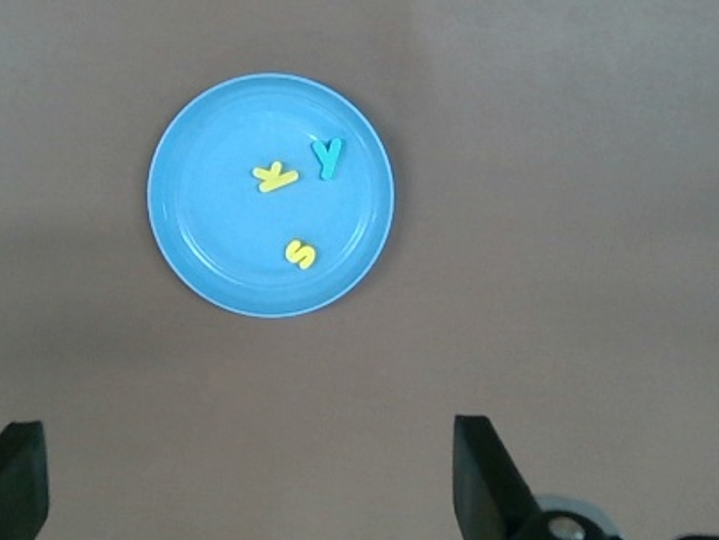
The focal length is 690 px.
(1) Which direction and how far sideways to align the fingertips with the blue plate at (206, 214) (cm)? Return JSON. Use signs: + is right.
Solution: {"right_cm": -6.5}
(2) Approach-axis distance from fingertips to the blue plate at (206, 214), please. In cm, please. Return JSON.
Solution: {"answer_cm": 41.0}
